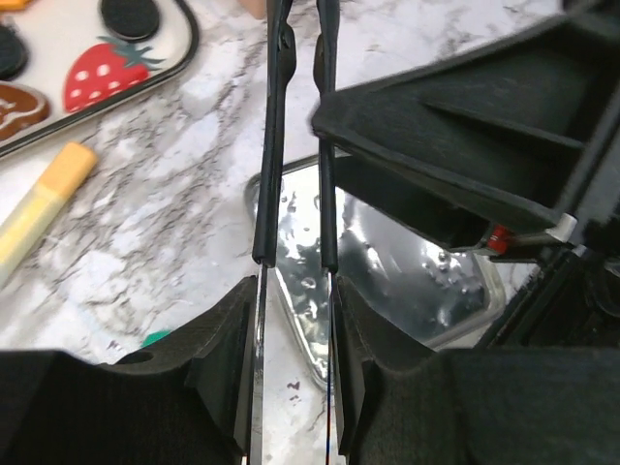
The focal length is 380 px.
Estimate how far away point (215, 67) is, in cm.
32.8
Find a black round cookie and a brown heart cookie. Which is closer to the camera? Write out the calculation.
Black round cookie: at (132, 19), depth ~ 30.5 cm
Brown heart cookie: at (24, 107), depth ~ 27.7 cm
Depths: 27.7 < 30.5
Closer: brown heart cookie
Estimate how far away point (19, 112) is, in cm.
27.5
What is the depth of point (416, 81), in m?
0.122
